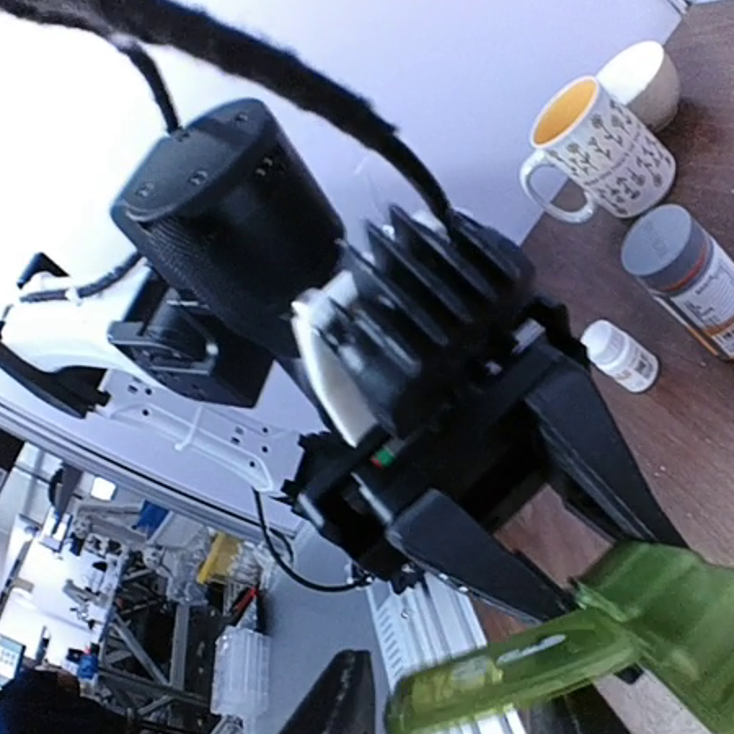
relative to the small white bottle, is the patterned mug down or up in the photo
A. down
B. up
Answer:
B.
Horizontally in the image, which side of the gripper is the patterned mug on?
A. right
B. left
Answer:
A.
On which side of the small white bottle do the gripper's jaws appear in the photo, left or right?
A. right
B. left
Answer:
B.
